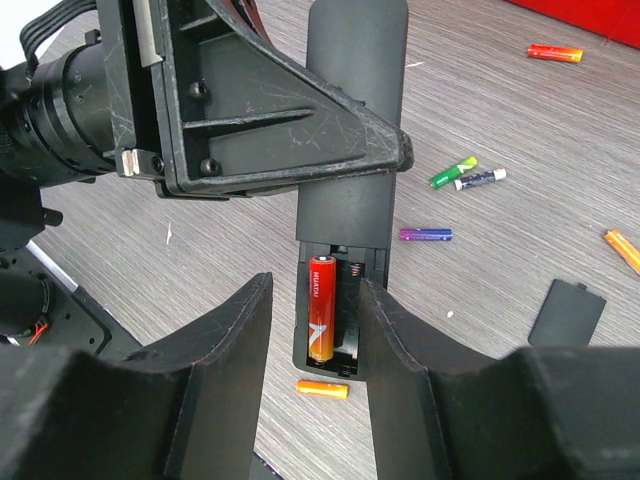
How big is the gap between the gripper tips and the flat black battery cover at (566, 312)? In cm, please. About 24.2 centimetres straight-line.
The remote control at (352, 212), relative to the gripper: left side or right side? Right.
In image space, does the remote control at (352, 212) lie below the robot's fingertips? No.
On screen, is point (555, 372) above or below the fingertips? In the picture, point (555, 372) is below the fingertips.
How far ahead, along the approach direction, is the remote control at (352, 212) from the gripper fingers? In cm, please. Estimated 2.2 centimetres.
